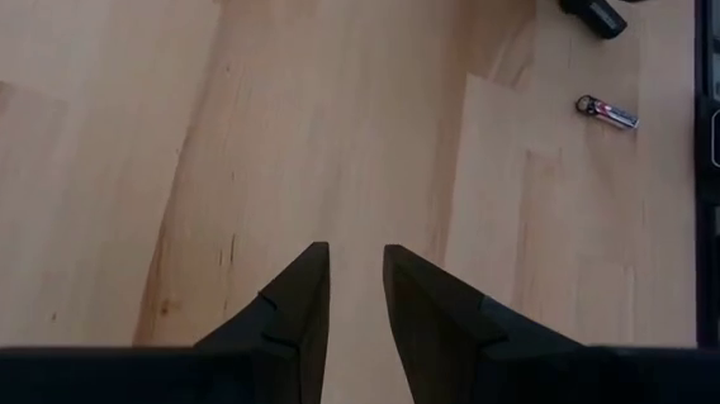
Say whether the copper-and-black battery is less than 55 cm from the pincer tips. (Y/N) Y
